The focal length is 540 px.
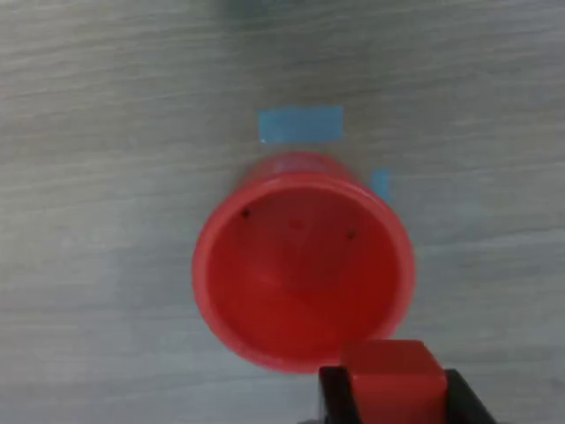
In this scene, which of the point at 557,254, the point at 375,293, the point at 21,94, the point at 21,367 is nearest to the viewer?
the point at 375,293

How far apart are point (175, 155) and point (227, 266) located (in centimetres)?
6.9

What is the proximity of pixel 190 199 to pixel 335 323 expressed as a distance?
10.4 cm

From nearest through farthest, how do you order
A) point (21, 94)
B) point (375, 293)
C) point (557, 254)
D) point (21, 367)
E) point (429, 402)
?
point (429, 402) < point (375, 293) < point (21, 94) < point (557, 254) < point (21, 367)

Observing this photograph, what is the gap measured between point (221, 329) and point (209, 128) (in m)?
0.106

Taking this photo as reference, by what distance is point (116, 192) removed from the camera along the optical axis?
0.970 ft

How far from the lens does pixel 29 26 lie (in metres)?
0.268

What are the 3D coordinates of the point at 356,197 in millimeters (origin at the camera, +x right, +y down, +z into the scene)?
(30, -7, 218)

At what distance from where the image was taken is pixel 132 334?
1.070ft

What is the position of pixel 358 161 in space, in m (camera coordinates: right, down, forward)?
(0.041, -0.028, 0.289)

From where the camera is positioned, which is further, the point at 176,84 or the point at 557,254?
the point at 557,254

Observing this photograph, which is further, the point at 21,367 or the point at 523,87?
the point at 21,367

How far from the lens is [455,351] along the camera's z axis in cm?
32.8

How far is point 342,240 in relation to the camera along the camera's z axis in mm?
299

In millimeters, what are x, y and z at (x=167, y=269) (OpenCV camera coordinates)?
(-66, 32, 312)

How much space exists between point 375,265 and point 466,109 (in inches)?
3.68

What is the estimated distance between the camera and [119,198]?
0.297m

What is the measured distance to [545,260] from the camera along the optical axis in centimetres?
30.7

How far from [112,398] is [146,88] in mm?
195

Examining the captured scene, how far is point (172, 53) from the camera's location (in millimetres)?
271

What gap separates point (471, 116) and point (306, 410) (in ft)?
0.668

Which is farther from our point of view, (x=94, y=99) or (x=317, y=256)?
(x=317, y=256)

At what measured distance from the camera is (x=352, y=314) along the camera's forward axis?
0.263m
